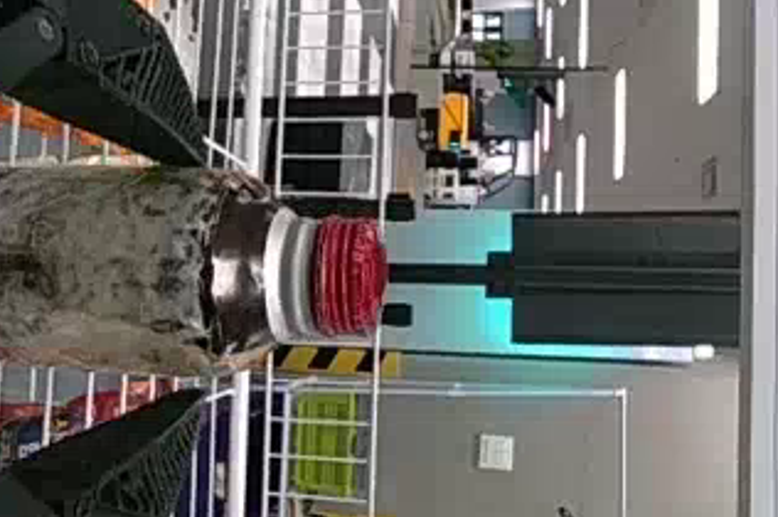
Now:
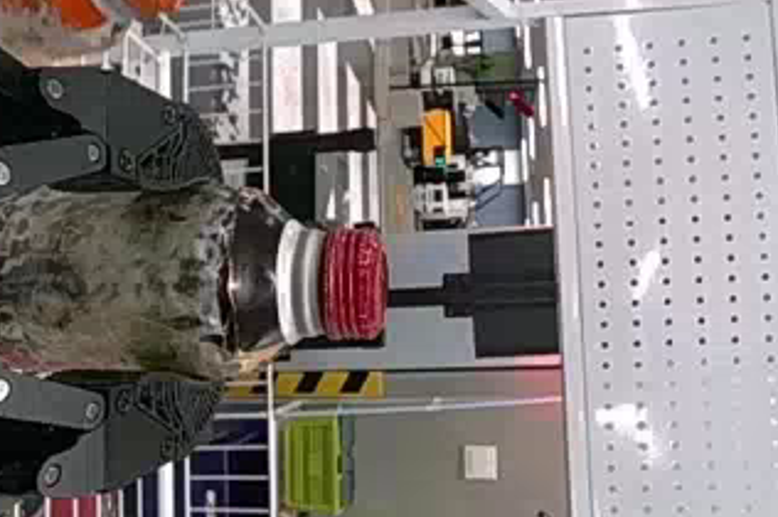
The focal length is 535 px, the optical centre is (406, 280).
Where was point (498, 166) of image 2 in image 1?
[510, 155]
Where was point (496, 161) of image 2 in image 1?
[508, 150]
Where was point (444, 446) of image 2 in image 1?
[460, 433]
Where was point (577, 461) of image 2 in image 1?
[760, 466]
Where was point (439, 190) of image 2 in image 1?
[451, 176]
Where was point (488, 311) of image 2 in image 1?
[526, 294]
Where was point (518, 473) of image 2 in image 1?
[533, 465]
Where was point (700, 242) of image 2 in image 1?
out of view
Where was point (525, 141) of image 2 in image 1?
[539, 132]
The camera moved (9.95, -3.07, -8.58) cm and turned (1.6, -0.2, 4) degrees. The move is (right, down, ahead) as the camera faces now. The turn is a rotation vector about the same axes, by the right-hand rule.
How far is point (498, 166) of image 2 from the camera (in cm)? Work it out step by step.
Match in image 1: (510, 155)
Lens distortion: small
Corrected for the turn = (510, 155) rotated by (-1.6, 0.2, -4) degrees = (503, 164)
Disparity in x = 503 - 498 = 5 px, too small to triangulate
Estimated depth ≈ 834.0 cm
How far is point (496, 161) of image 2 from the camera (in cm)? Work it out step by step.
Match in image 1: (508, 150)
Lens distortion: small
Corrected for the turn = (508, 150) rotated by (-1.6, 0.2, -4) degrees = (501, 159)
Disparity in x = 501 - 496 = 5 px, too small to triangulate
Estimated depth ≈ 835.5 cm
